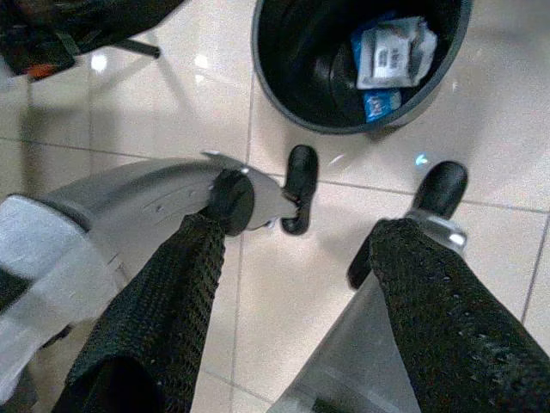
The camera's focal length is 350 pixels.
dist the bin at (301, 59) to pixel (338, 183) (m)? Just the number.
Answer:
0.237
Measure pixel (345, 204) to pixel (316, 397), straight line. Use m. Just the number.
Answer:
0.563
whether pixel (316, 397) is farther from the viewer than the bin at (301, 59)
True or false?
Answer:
false
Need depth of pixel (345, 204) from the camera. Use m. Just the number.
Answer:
0.671
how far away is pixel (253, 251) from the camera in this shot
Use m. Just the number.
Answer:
0.781
